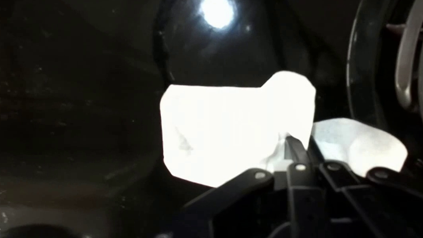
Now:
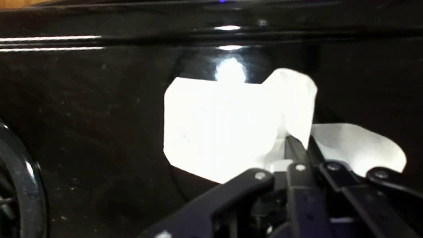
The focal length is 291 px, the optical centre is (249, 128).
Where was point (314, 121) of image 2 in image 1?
moved
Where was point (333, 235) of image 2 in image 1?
on the gripper
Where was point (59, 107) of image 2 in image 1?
out of view
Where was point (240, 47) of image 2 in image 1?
out of view
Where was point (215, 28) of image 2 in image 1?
out of view
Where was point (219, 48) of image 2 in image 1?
out of view
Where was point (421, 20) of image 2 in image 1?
out of view
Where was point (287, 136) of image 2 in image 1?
moved
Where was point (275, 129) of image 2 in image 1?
moved
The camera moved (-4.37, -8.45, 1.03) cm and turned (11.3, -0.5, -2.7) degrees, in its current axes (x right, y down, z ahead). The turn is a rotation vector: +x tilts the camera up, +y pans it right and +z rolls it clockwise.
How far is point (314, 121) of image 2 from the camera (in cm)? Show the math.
Same point in image 1: it moved, so can't triangulate
Estimated depth ~ 17.8 cm
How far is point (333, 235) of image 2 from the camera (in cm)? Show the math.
Same point in image 1: it moves with the camera, so can't triangulate
Estimated depth ~ 7.8 cm
